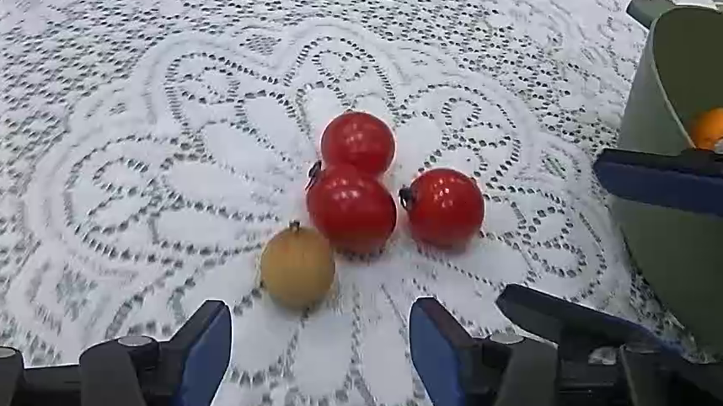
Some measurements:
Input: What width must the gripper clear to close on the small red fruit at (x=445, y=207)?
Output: It's about 3.0 centimetres across.
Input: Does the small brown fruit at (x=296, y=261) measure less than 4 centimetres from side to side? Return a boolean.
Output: True
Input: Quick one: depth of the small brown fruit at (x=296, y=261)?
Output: Looks like 20.4 centimetres.
